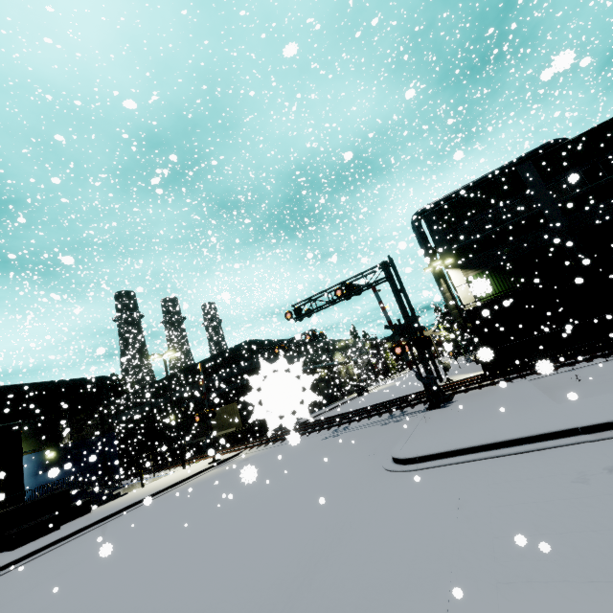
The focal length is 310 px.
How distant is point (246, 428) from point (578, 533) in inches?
1172

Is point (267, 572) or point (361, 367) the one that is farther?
point (361, 367)

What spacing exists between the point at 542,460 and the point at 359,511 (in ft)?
14.5

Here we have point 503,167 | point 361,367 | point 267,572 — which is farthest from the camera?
point 361,367

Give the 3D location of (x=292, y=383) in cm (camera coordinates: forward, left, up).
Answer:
(62, 3, -16)

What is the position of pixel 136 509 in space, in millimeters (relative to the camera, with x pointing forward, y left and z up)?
(16594, 9204, -10967)

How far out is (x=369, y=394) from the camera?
4834 centimetres

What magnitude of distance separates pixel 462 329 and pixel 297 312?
15615 mm

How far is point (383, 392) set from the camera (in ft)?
141

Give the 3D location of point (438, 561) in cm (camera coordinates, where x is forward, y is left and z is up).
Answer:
(479, -206, -399)

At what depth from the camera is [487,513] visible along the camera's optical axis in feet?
18.6

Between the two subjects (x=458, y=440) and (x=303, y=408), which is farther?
(x=458, y=440)

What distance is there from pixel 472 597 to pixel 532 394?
11300 mm

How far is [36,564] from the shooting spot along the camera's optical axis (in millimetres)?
11984

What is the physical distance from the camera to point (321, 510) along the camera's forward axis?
8.27 metres

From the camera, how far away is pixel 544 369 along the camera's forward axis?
319cm

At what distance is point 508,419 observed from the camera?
10227 mm

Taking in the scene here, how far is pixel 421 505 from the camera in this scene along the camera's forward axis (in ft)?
22.3

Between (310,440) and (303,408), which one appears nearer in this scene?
(303,408)

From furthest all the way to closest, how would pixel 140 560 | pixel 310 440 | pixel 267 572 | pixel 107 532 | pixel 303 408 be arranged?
pixel 310 440 > pixel 107 532 > pixel 140 560 > pixel 267 572 > pixel 303 408

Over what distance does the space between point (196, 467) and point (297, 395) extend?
27292 millimetres

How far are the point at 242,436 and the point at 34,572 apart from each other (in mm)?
20469

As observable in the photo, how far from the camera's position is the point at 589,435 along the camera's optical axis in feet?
24.5
